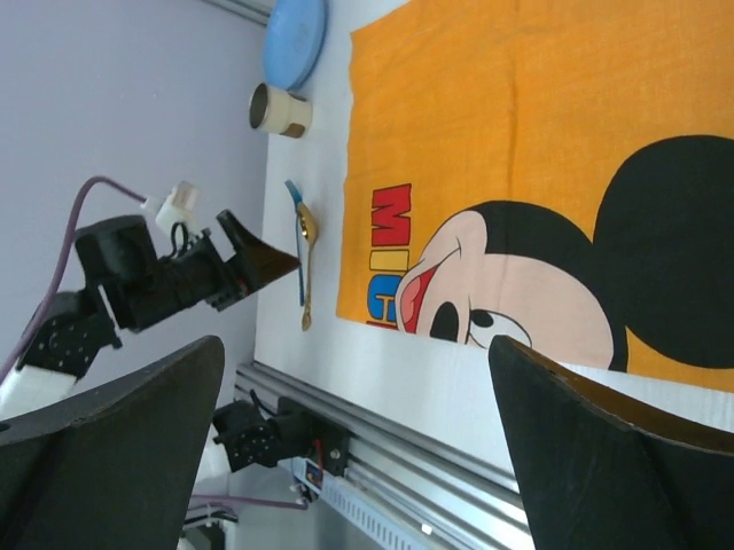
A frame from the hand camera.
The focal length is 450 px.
Find which of pixel column 309, row 266 and pixel column 246, row 300 lies farther from the camera.
Answer:
pixel column 246, row 300
Find the depth of the spoon seen at column 310, row 229. Roughly is fine.
Answer:
71 centimeters
Depth of pixel column 344, row 143 from the viewer? Roughly is fine.
Answer:
66 centimeters
Can you see whether pixel column 264, row 329 or pixel column 587, row 350 is farther from the camera?
Answer:
pixel column 264, row 329
